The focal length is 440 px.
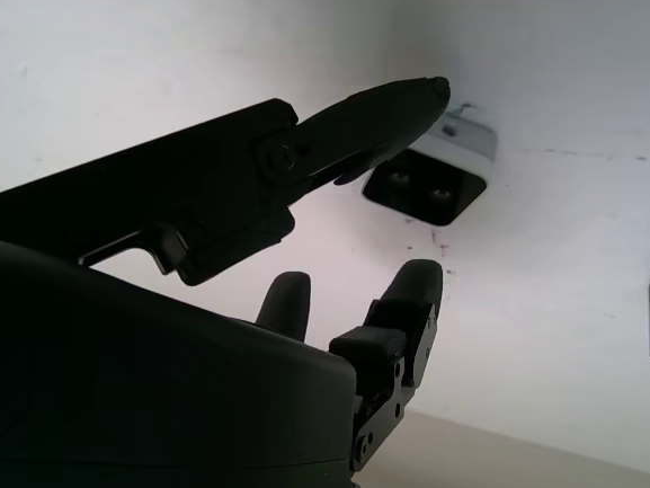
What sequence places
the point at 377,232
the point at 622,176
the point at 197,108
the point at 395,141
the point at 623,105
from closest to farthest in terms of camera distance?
the point at 395,141 < the point at 623,105 < the point at 622,176 < the point at 197,108 < the point at 377,232

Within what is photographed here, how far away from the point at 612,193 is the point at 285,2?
142 millimetres

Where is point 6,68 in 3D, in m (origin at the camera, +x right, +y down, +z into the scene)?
(-0.167, -0.092, 0.230)

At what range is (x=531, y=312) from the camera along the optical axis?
289 millimetres

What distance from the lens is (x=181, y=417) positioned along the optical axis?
0.06m

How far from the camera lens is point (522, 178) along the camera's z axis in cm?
18.2

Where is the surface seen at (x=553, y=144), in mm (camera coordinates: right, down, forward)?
(84, -36, 161)

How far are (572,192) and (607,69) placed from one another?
6.0cm

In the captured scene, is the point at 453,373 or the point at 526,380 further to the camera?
the point at 453,373

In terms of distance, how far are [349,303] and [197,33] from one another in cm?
26.1

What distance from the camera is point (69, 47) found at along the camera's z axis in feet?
0.66

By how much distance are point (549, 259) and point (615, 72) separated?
0.386 feet

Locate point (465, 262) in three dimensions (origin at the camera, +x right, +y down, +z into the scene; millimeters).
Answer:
(82, 10, 257)

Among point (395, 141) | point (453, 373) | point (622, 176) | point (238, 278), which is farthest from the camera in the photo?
point (453, 373)

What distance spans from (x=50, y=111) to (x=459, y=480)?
40.26 inches

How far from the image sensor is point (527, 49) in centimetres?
13.3

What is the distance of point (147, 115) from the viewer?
22.7cm

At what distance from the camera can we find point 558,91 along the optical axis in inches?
5.60

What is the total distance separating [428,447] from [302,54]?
901 millimetres

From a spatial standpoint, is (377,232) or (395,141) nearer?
(395,141)

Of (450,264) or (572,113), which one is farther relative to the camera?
(450,264)

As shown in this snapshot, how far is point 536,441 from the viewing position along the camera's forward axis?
67.7 cm

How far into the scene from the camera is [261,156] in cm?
9.0
